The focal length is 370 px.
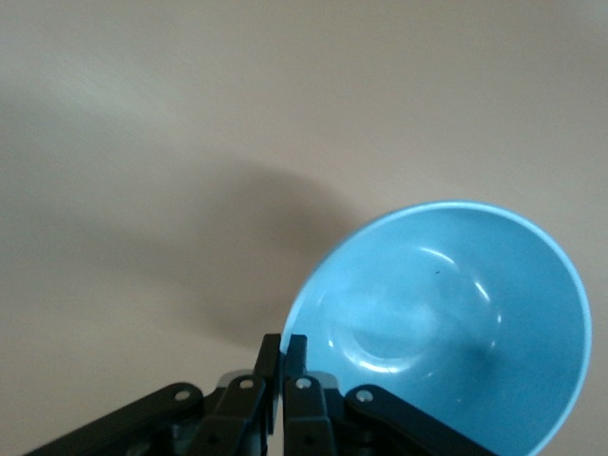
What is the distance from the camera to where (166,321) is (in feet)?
0.899

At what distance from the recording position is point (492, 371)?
0.176 metres

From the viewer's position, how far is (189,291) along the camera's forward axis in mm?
272

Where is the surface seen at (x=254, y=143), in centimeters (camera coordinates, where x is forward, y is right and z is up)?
(26.0, -3.7, 6.2)

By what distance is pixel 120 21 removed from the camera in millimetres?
239

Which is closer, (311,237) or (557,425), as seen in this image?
(557,425)

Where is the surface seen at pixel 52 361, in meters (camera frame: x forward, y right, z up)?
(0.270, -0.188, -0.096)

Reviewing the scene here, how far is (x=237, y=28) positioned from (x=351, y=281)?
188 millimetres

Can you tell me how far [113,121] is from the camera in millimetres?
248

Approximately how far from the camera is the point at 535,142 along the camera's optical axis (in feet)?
0.926

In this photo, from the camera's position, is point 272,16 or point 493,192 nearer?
point 272,16

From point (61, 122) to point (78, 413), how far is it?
0.215 m

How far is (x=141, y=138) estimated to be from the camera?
0.252 meters

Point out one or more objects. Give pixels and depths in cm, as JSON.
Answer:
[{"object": "blue bowl", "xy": [457, 322], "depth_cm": 18.5}]

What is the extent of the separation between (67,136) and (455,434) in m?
0.277

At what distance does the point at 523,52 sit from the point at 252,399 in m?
0.301

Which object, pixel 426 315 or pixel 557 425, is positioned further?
pixel 426 315

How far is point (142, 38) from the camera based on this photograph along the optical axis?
0.242 m
